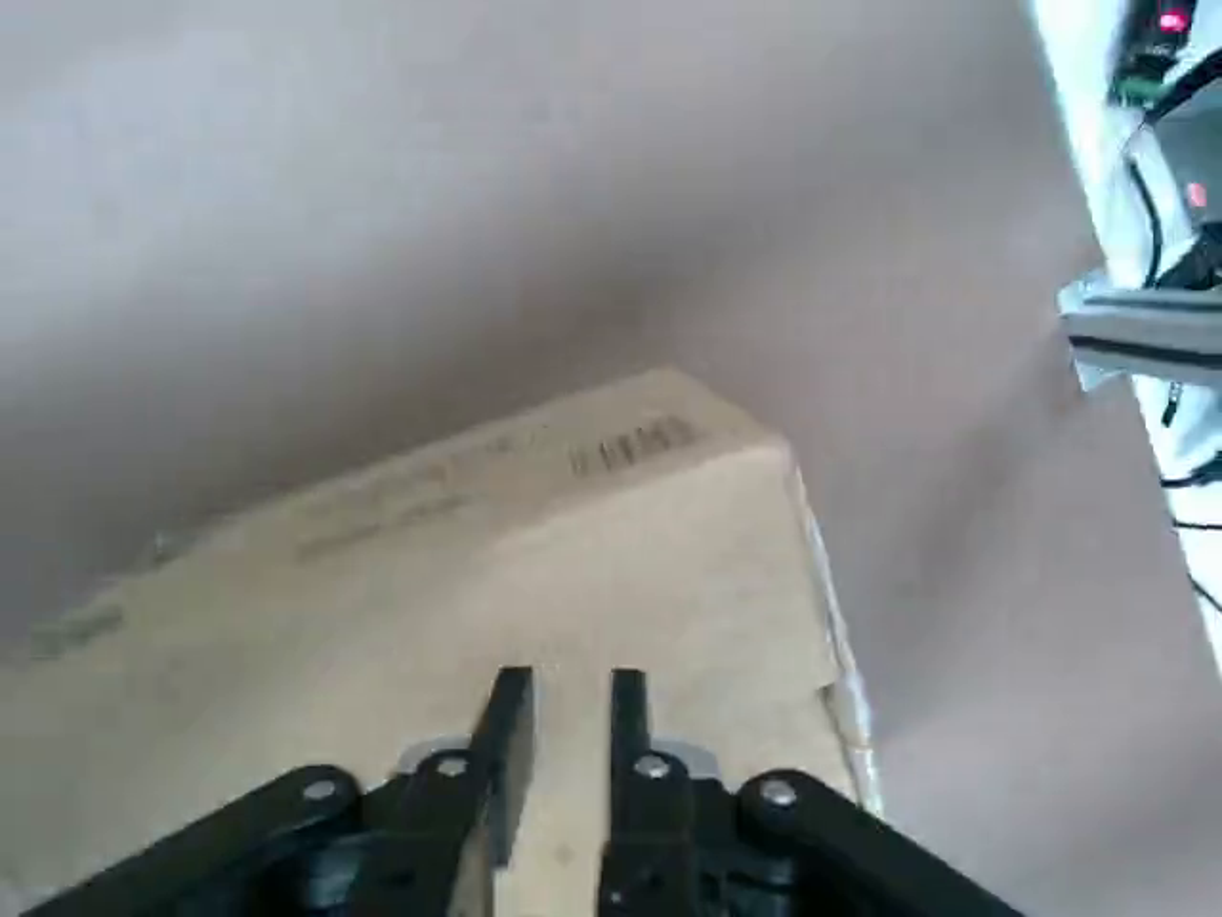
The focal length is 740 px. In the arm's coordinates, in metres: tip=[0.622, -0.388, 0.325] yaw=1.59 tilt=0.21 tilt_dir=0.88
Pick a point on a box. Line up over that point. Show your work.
Box: pixel (573, 554)
Spot straight below the gripper: (542, 511)
Gap right in the image ≈ 0.011 m
Gap up in the image ≈ -0.014 m
Image right, in the arm's axes = (cos(yaw), sin(yaw)) = (cos(1.59), sin(1.59)) = (-0.019, 1.000)
Image up, in the arm's axes = (-sin(yaw), cos(yaw)) = (-1.000, -0.019)
Move = gap right × image right + gap up × image up = 0.011 × (-0.019, 1.000) + (-0.014) × (-1.000, -0.019) = (0.014, 0.011) m
Goal = tip + move = (0.622, -0.388) + (0.014, 0.011) = (0.636, -0.377) m
Length of the move = √(0.014² + 0.011²) = 0.018 m
Lined up already (within 0.02 m)? 0.018 < 0.02, so yes
